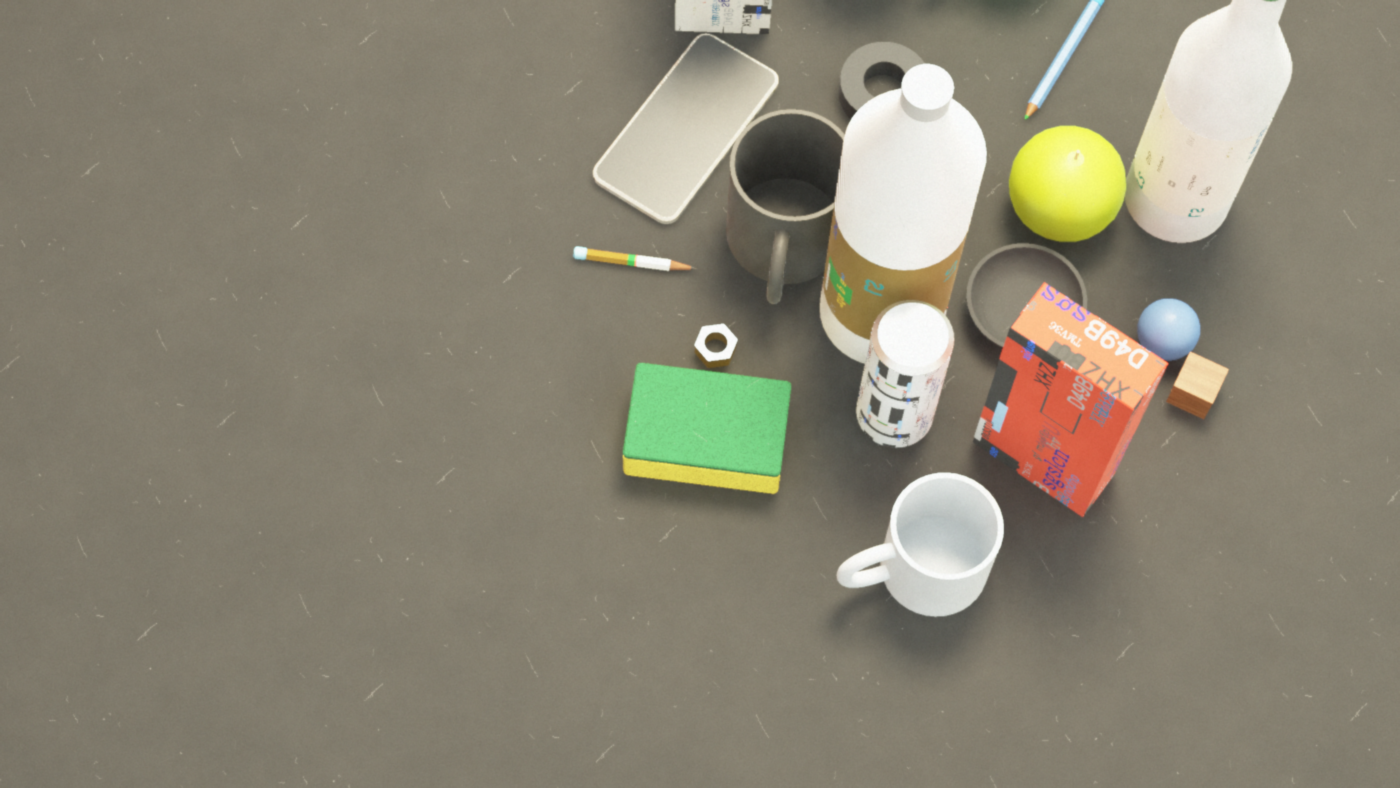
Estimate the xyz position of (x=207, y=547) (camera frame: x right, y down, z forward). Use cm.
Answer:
(-33.1, 10.3, 164.3)

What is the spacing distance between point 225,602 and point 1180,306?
679mm

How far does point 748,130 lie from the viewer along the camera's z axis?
1.66 meters

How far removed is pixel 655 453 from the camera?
5.363ft

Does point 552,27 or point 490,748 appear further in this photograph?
point 552,27

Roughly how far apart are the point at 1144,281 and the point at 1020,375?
22.5 cm

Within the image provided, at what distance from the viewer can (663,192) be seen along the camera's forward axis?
1.74 m

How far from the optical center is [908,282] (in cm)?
157.8

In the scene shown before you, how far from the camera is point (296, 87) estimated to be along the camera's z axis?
5.843ft

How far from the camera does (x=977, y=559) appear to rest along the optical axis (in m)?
1.65

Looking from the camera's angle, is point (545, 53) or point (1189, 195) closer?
point (1189, 195)

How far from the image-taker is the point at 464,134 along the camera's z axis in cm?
176.8

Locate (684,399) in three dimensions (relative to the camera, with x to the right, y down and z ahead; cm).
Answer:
(-1.0, 0.4, 165.0)

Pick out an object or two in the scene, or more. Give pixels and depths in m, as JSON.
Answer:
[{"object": "nut", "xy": [718, 335], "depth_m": 1.702}, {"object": "phone", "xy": [685, 128], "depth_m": 1.764}]

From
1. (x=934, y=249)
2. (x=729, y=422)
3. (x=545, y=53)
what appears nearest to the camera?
(x=934, y=249)

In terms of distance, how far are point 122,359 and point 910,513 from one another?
555 millimetres

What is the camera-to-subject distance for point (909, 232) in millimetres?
1511

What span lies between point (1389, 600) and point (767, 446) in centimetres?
43.1
